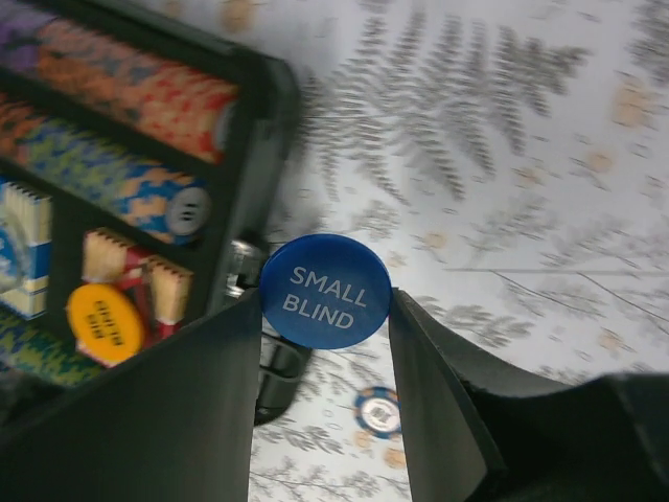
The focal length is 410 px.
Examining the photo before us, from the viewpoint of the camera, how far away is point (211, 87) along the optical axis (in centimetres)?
18.7

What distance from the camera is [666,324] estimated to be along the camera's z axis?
0.690 ft

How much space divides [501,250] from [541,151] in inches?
2.18

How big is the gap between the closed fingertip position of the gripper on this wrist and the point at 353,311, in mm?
11

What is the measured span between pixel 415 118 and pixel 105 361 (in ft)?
0.751

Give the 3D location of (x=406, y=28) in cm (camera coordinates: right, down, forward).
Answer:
(3.8, -11.5, 20.9)

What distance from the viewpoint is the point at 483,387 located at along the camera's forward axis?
2.46 inches

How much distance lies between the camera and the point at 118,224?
9.27 inches

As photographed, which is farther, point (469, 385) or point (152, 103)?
point (152, 103)

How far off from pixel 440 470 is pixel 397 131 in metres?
0.183

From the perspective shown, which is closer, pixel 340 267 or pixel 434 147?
pixel 340 267

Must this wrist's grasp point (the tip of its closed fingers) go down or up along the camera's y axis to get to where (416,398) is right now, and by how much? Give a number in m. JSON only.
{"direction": "down", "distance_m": 0.018}

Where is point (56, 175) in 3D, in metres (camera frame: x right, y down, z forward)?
(-0.150, -0.042, 0.221)

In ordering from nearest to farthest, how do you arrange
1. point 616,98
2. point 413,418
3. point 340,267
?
point 413,418 → point 340,267 → point 616,98

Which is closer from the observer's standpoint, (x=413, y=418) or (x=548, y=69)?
(x=413, y=418)

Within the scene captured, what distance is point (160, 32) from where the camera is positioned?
19.6 centimetres

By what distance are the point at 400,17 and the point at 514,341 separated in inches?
7.44

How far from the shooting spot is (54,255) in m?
0.263

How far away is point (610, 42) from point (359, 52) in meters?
0.119

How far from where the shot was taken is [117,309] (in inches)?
8.88

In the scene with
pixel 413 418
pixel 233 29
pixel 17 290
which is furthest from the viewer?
pixel 17 290

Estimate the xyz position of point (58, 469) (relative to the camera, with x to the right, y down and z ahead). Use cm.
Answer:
(-2.5, 2.0, 3.8)

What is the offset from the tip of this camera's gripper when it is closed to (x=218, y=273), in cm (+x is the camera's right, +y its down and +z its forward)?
(-6.0, -0.6, 7.4)

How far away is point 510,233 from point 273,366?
0.167m

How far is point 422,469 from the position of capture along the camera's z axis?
9.2 centimetres

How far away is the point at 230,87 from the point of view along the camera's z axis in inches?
7.43

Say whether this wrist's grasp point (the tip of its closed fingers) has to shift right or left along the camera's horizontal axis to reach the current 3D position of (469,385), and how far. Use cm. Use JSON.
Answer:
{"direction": "right", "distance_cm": 2.4}
